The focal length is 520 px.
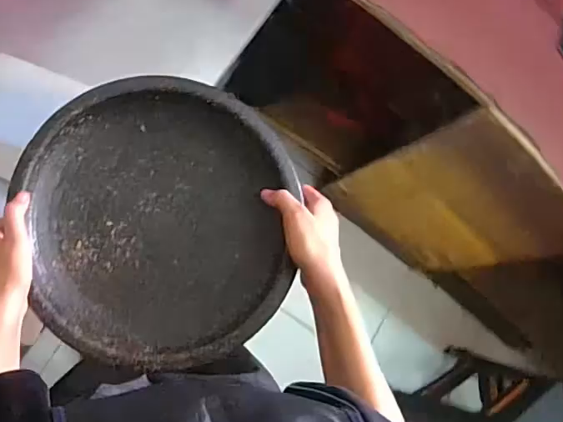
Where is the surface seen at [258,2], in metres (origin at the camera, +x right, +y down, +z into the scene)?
(-0.021, -0.328, 0.770)

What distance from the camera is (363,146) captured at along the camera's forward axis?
1483 millimetres

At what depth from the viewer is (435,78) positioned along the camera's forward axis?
4.323 ft

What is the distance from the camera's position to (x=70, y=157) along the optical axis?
0.500 metres

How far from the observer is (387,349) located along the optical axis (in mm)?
1626

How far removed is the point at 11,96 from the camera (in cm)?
61.1

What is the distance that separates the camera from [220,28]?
742 mm

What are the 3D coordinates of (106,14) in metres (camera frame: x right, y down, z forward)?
(-0.242, -0.293, 0.685)

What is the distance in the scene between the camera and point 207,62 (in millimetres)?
717

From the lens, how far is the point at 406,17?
0.837 m

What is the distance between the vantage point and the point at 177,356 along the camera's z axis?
0.471 m
